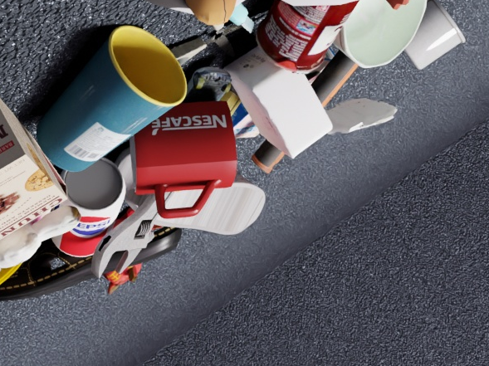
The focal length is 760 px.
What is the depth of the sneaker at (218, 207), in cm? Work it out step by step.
Opposite edges: (118, 168), (264, 204)
Physical span across the line of sight: about 18.3 cm
Span in the image = sqrt((264 - 118)^2 + (204 - 168)^2) = 150 px
Distance from the camera = focal length * physical span / span in the image = 760 * 18.3 / 150 = 92.7 cm
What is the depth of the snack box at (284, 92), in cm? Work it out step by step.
Opposite edges: (251, 49), (307, 148)
Physical span across the line of sight: about 13.7 cm
Span in the image = sqrt((307 - 251)^2 + (148 - 49)^2) = 114 px
Distance from the camera = focal length * physical span / span in the image = 760 * 13.7 / 114 = 91.3 cm
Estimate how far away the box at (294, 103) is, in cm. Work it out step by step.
Opposite edges: (248, 52), (312, 143)
Physical span across the line of sight: about 11.7 cm
Span in the image = sqrt((312 - 248)^2 + (143 - 52)^2) = 111 px
Distance from the camera = focal length * physical span / span in the image = 760 * 11.7 / 111 = 80.1 cm
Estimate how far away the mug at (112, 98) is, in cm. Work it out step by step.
Opposite edges: (37, 141), (169, 49)
Physical span across the line of sight: about 13.4 cm
Span in the image = sqrt((169 - 37)^2 + (141 - 49)^2) = 161 px
Distance from the camera = focal length * physical span / span in the image = 760 * 13.4 / 161 = 63.3 cm
